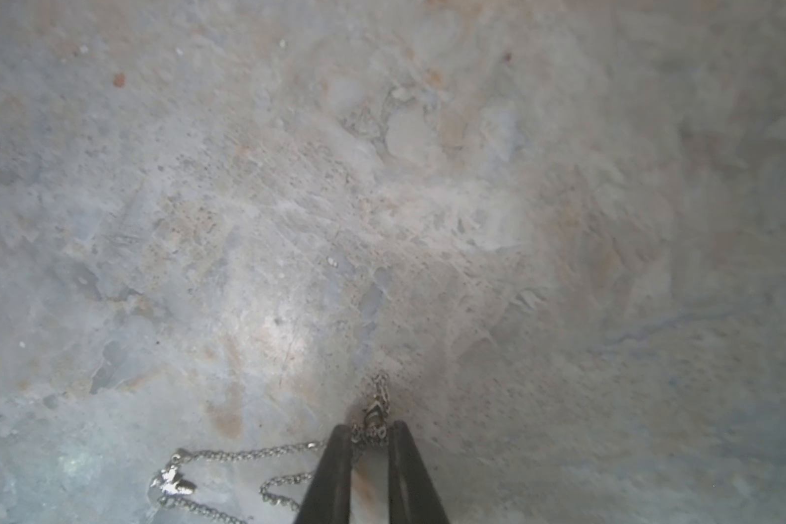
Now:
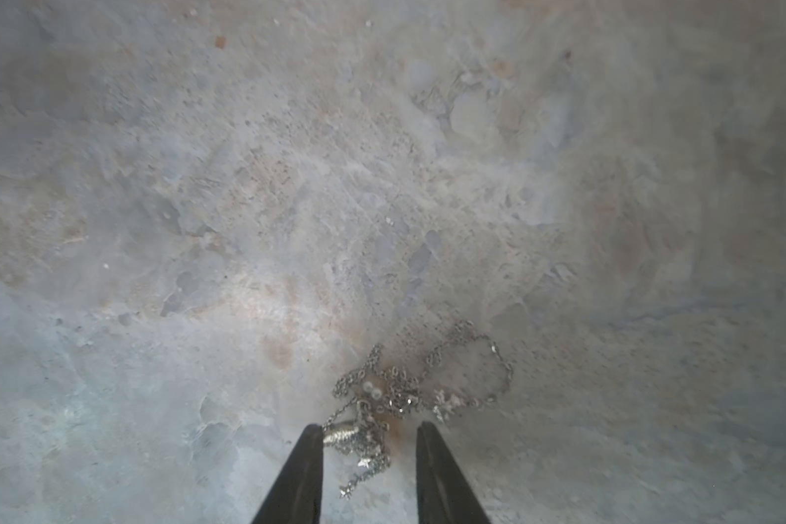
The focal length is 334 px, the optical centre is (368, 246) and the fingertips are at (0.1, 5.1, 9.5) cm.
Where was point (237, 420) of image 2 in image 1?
[190, 500]
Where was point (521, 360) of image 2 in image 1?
[495, 400]
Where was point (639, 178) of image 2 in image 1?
[602, 187]
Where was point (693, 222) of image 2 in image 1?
[666, 229]
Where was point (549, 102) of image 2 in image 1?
[493, 112]
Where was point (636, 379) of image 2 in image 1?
[624, 407]
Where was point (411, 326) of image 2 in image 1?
[370, 375]
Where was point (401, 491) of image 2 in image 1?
out of view
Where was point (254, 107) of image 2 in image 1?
[166, 150]
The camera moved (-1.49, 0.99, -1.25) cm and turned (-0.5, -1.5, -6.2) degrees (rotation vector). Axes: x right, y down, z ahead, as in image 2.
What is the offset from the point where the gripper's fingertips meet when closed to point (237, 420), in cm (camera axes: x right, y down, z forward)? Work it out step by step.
In image 1: (190, 500)
Lens distortion: small
With the camera's turn undone = (190, 500) rotated by (0.5, 1.5, 6.2) degrees = (177, 472)
Disparity in x = 177 - 237 = -60 px
Pixels from centre = 177 - 368 = -191 px
Depth = (focal length * move right - pixels from centre * move ahead) / disparity = (334 * (-1.49) - (-191) * (-1.25)) / (-60) = (-497.66 - 238.75) / (-60) = -736.41 / (-60) = 12.3 cm
Right of the camera ~ -4.8 cm
Down from the camera ~ 5.9 cm
From the fingertips = (right, down, depth) - fingertips = (-4.8, 5.9, 12.3) - (0.1, 5.1, 9.5) = (-4.9, 0.8, 2.8) cm
Would the fingertips close on that exact spot? no
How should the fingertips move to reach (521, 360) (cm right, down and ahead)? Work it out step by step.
In image 1: (495, 400)
Lens distortion: small
With the camera's turn undone = (495, 400) rotated by (0.5, 1.5, 6.2) degrees = (487, 411)
Disparity in y = 411 - 360 = 51 px
Pixels from centre = 411 - 246 = 165 px
Depth = (focal length * move down - pixels from centre * move ahead) / disparity = (334 * 0.99 - 165 * (-1.25)) / 51 = (330.66 - (-206.25)) / 51 = 536.91 / 51 = 10.5 cm
Right of the camera ~ 4.8 cm
Down from the camera ~ 3.3 cm
From the fingertips = (right, down, depth) - fingertips = (4.8, 3.3, 10.5) - (0.1, 5.1, 9.5) = (4.7, -1.8, 1.0) cm
Would the fingertips close on that exact spot? no
